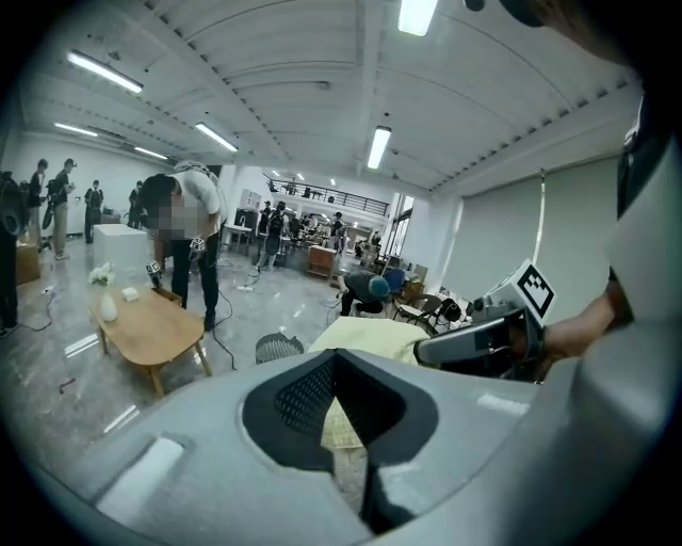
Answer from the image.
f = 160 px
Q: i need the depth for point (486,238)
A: About 204 centimetres
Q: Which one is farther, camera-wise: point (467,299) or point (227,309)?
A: Point (467,299)
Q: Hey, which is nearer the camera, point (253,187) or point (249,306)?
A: Point (249,306)
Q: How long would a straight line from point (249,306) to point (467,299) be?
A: About 332 centimetres
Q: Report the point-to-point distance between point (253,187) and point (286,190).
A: About 112 centimetres
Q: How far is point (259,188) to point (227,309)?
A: About 441 centimetres
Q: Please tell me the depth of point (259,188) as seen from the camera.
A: About 460 centimetres
